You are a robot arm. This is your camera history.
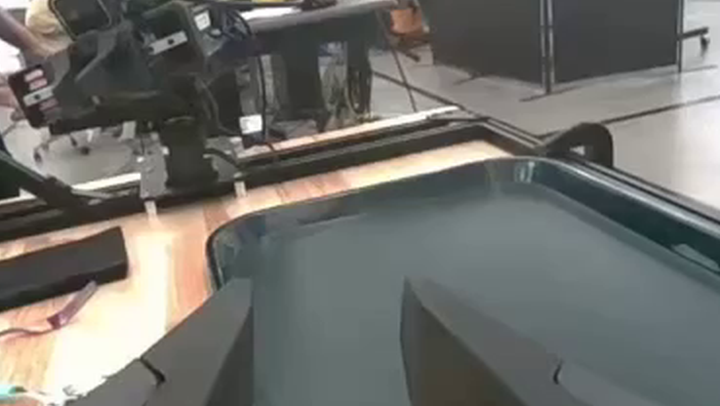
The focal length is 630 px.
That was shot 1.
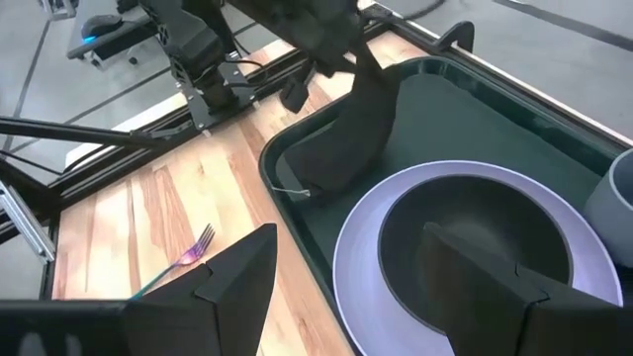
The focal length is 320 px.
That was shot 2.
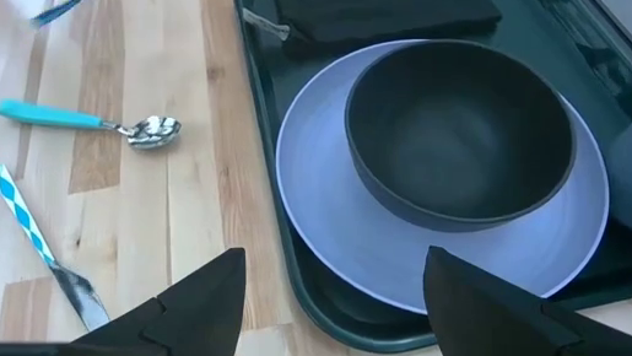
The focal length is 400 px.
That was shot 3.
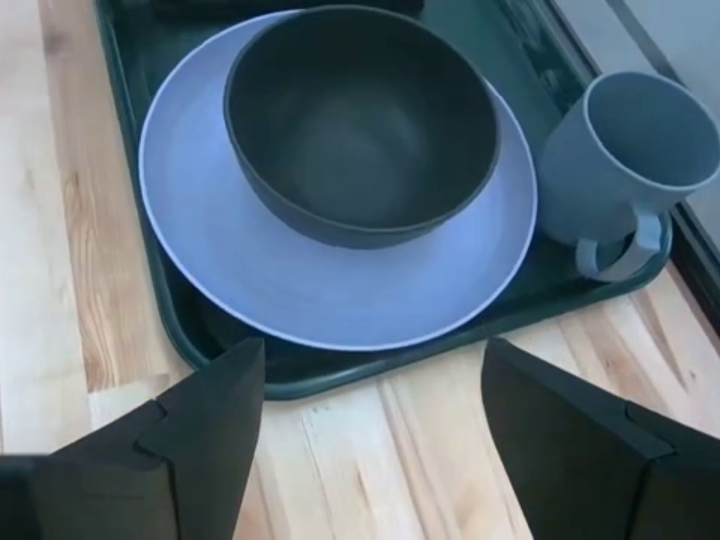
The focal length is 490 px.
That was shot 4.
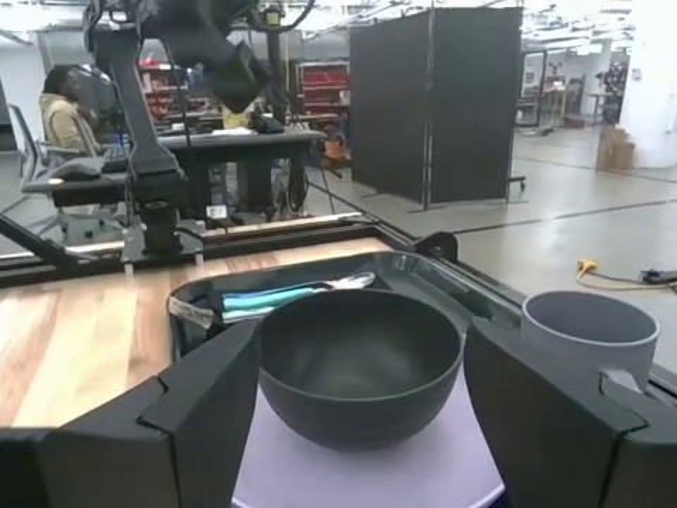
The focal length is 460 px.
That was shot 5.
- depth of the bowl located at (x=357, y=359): 38 cm.
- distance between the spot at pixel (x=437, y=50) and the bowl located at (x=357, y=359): 441 cm.
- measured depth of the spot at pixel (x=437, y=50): 424 cm.
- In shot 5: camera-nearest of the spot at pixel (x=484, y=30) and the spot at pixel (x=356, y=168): The spot at pixel (x=484, y=30).
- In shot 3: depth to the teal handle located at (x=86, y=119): 37 cm.
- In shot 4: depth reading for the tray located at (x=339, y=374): 27 cm.
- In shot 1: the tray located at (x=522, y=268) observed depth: 50 cm.
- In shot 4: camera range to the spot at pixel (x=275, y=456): 26 cm.
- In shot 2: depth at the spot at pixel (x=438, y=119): 47 cm.
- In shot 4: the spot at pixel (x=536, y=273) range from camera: 33 cm.
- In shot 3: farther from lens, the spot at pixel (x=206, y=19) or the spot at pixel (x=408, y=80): The spot at pixel (x=206, y=19).
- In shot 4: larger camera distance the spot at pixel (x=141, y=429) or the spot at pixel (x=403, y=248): The spot at pixel (x=403, y=248).
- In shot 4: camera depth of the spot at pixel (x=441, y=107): 30 cm.
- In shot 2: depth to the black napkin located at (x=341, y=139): 49 cm.
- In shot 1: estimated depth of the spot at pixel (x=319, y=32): 145 cm.
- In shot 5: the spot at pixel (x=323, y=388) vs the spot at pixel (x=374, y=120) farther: The spot at pixel (x=374, y=120).
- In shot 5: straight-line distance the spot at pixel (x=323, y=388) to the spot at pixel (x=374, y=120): 493 cm.
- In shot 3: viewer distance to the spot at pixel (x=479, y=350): 8 cm.
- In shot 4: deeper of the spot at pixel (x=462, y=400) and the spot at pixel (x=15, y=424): The spot at pixel (x=462, y=400).
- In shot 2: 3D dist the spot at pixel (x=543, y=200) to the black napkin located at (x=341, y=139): 27 cm.
